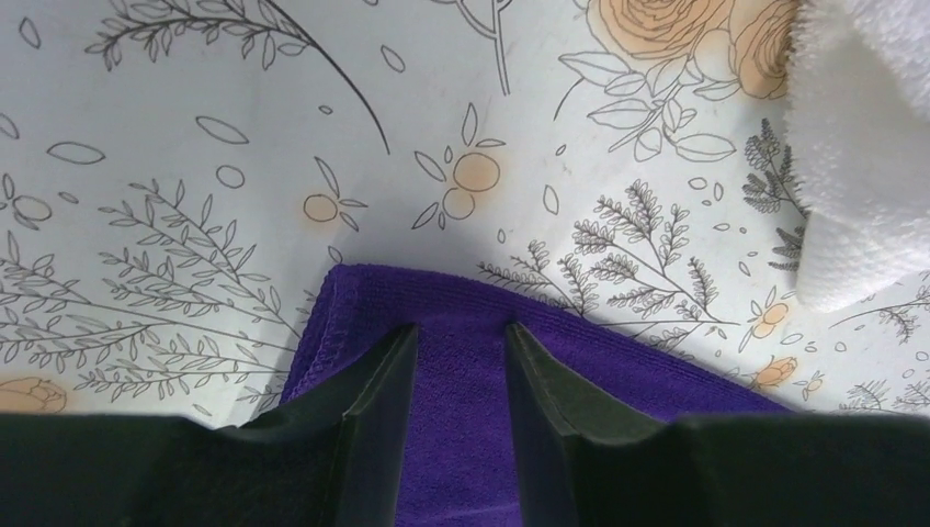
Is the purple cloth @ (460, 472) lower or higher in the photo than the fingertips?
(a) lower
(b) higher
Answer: a
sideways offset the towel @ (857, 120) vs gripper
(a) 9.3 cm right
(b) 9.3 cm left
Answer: a
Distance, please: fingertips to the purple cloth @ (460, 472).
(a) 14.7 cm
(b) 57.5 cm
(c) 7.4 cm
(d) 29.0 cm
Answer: c
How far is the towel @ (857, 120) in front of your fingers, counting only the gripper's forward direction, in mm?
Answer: 15 mm
